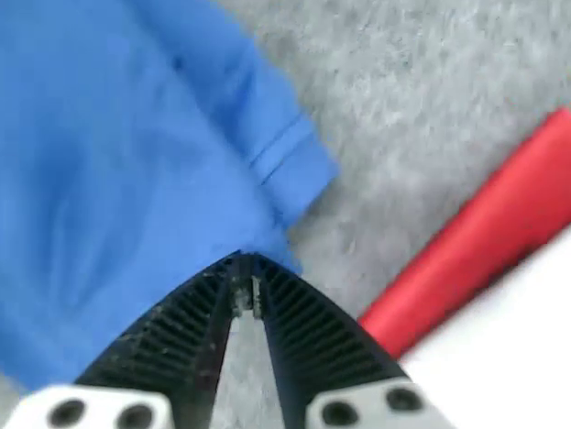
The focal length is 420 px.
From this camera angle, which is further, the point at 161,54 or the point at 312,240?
the point at 312,240

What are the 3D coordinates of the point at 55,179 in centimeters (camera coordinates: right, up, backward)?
(-8.6, 1.3, -15.5)

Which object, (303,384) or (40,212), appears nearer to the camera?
(303,384)

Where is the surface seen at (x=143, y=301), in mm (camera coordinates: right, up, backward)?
(-58, -35, -169)

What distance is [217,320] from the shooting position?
10.7cm

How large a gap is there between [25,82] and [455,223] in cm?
16.8

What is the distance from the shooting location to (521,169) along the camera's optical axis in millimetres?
153

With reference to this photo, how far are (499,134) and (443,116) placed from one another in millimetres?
23

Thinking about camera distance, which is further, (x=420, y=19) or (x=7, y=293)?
(x=7, y=293)

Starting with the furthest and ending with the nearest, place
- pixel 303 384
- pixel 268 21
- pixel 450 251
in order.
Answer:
pixel 450 251 → pixel 268 21 → pixel 303 384

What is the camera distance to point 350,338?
0.10 m

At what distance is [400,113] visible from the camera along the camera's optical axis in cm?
15.5

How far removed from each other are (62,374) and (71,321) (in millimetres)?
30

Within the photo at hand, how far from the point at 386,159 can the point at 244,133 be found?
56 mm

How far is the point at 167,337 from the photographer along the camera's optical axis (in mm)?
95

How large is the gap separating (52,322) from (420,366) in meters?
0.15

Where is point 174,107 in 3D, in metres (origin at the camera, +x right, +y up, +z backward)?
(-0.039, 0.037, -0.144)

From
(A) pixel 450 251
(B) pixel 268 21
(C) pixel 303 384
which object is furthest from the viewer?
(A) pixel 450 251

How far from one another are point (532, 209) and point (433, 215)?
3.5 cm

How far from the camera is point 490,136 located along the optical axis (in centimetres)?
16.0

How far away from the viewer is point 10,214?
0.16 meters

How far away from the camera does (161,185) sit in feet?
0.51

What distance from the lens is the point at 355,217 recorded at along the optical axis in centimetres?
17.2
